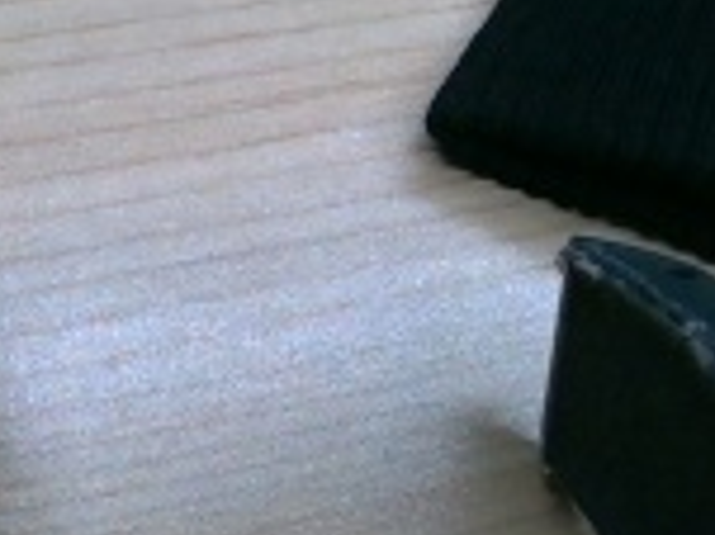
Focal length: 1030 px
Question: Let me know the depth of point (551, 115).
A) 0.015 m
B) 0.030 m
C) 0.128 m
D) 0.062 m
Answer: C

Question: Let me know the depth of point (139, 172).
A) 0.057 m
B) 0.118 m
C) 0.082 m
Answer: B

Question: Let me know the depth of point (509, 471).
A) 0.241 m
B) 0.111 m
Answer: B

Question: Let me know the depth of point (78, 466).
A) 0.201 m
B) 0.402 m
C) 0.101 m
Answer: C

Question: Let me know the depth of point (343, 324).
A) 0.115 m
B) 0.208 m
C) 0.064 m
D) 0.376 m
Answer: A

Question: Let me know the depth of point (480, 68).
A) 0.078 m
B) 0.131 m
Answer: B

